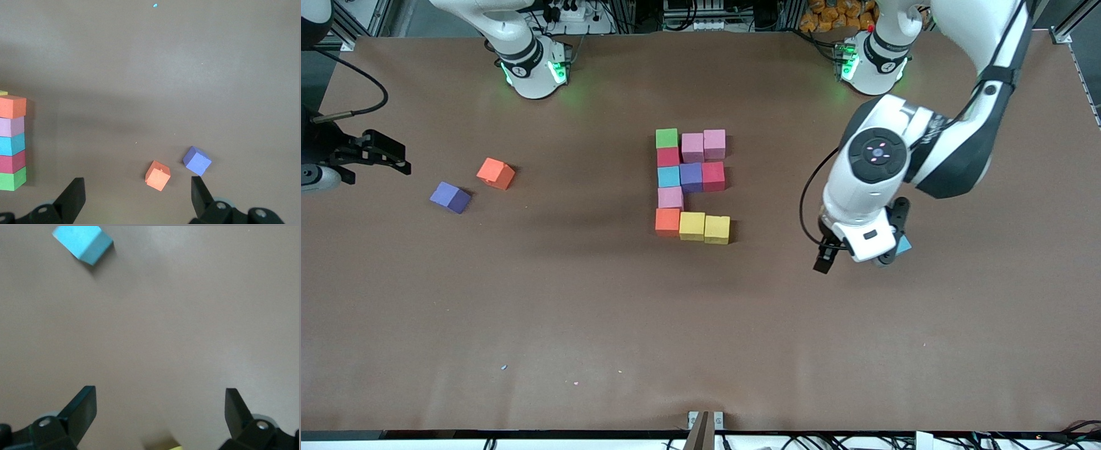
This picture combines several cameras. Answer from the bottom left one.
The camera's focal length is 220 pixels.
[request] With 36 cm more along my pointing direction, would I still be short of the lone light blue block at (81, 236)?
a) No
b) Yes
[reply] a)
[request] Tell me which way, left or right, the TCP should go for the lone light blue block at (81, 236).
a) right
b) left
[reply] b)
